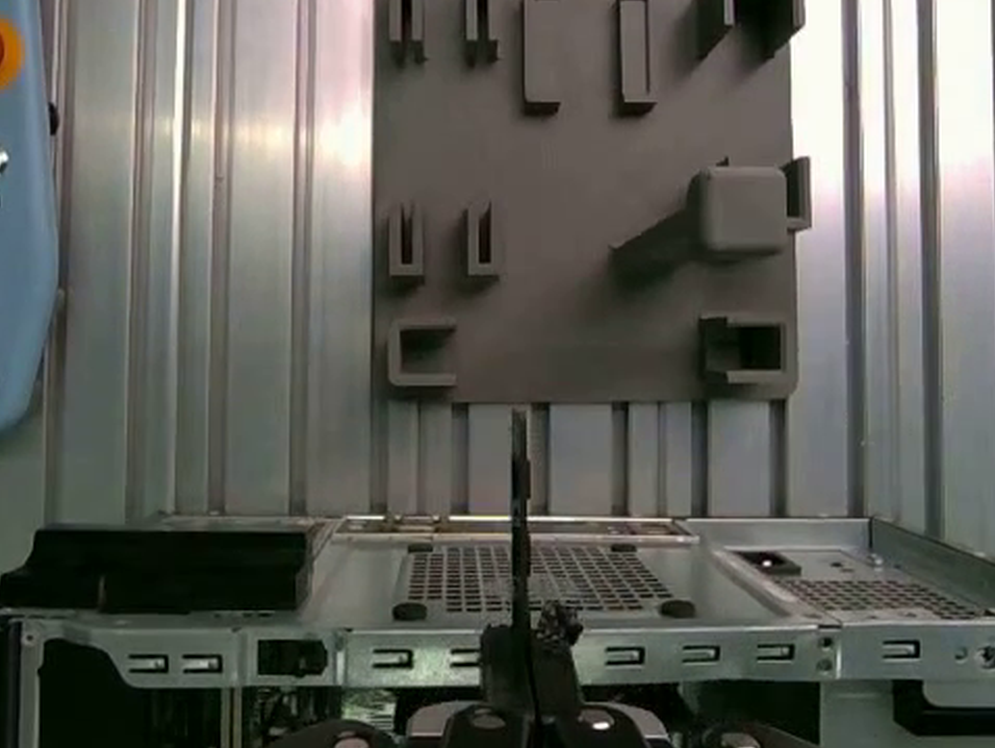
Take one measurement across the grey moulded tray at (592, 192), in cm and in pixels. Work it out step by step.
True span ~ 20.4 cm
Edge pixels: (375, 179), (808, 179)
Apparent span = 808 - 375 = 433 px
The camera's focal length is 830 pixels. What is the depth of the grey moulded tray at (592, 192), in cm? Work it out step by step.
Distance = focal length * true span / apparent span = 830 * 20.4 / 433 = 39.1 cm
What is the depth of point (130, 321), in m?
0.403
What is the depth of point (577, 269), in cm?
40.6
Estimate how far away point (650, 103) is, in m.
0.399
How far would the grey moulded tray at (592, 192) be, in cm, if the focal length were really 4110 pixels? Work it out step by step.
Distance = focal length * true span / apparent span = 4110 * 20.4 / 433 = 193.6 cm
